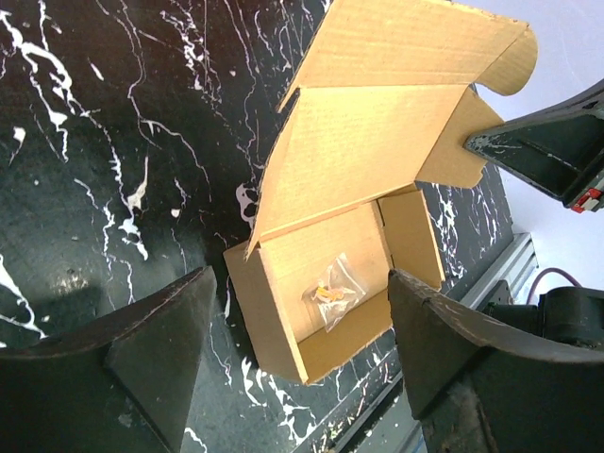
L/R offset to the box at <384, 113> (cm): right 5.1
end effector to the box at <384, 113> axial (cm): 11.7
